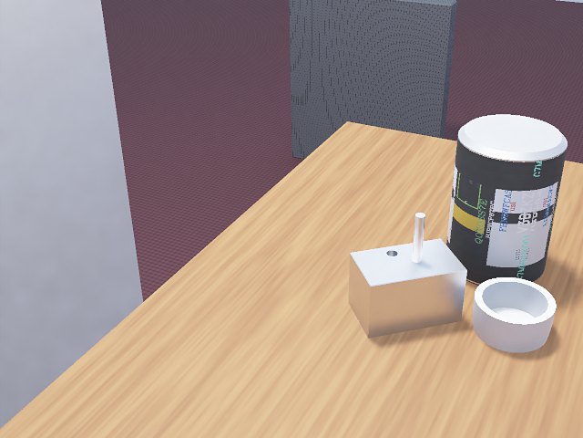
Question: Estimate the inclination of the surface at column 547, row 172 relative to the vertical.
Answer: About 0 degrees

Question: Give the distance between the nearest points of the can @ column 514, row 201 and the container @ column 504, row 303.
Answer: About 1.6 centimeters

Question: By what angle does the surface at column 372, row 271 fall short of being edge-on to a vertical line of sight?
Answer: About 90 degrees

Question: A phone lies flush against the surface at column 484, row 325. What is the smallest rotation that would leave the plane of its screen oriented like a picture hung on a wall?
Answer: About 3 degrees

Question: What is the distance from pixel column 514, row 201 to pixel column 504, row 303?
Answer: About 7.3 centimeters

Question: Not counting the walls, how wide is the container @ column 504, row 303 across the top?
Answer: About 4.2 centimeters

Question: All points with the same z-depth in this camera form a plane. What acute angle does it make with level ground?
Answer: About 60 degrees

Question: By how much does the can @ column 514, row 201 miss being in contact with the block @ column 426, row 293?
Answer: About 2.0 centimeters

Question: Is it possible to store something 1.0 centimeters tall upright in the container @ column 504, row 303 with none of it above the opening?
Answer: Yes

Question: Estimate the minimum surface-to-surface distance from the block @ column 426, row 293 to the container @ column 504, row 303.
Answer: About 0.7 centimeters

